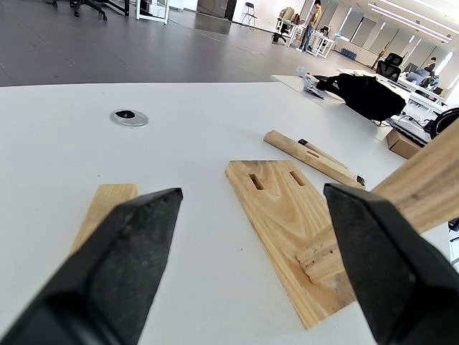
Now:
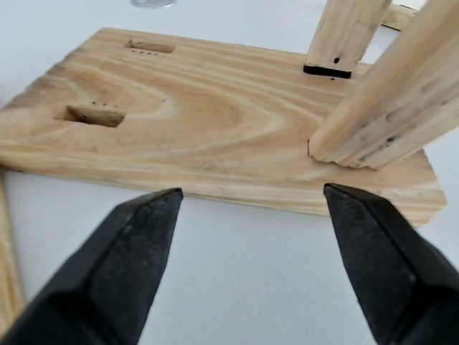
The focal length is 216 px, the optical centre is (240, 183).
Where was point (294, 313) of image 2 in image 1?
out of view
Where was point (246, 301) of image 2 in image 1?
out of view
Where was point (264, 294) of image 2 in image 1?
out of view
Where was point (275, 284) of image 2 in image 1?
out of view
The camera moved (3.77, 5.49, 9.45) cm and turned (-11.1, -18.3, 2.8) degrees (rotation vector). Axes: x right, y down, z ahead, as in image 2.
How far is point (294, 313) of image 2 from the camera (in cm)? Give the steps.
In image 1: out of view, so can't triangulate
Depth ≈ 11.2 cm
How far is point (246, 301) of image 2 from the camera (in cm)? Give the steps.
In image 1: out of view, so can't triangulate
Depth ≈ 11.3 cm
